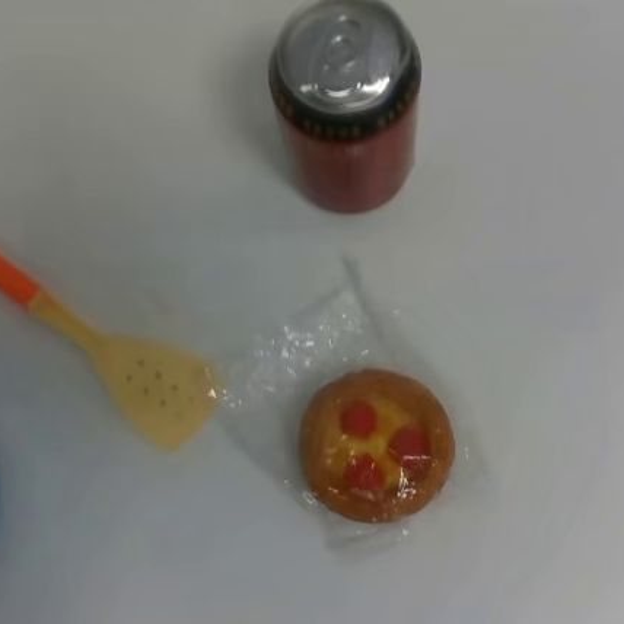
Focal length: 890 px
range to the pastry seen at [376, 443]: 41.1 centimetres
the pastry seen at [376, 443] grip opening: 7.1 centimetres
